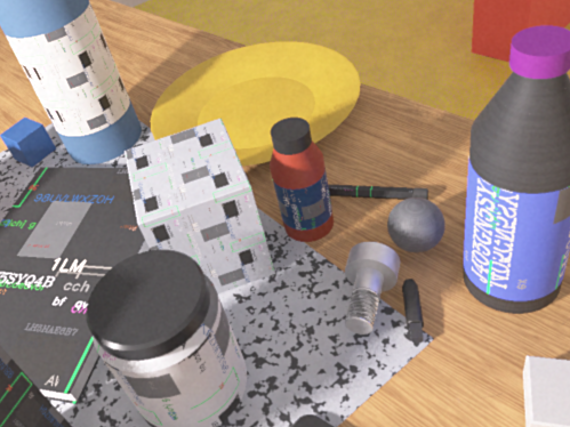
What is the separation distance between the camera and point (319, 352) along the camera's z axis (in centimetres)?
42.7

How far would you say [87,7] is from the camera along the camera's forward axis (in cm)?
55.5

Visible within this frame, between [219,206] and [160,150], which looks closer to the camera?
[219,206]

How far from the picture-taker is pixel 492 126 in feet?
1.121

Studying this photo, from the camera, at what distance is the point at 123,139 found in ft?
2.083

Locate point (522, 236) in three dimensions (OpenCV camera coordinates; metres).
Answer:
(0.142, 0.014, 0.371)

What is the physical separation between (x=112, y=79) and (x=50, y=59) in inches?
2.74

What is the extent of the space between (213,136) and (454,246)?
207 millimetres

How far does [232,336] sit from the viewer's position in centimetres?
38.6

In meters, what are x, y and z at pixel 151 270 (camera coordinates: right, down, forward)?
(-0.083, 0.035, 0.361)

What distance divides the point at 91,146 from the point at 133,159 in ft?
0.598

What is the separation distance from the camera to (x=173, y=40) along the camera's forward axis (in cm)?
81.5

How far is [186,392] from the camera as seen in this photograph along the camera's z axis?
0.355m

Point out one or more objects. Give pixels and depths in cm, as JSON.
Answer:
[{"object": "bottle", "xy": [300, 180], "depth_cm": 45.5}, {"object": "box", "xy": [200, 204], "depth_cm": 41.3}, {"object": "plug", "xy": [412, 309], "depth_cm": 42.6}]

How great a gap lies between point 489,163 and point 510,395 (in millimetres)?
149

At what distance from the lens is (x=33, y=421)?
357 millimetres
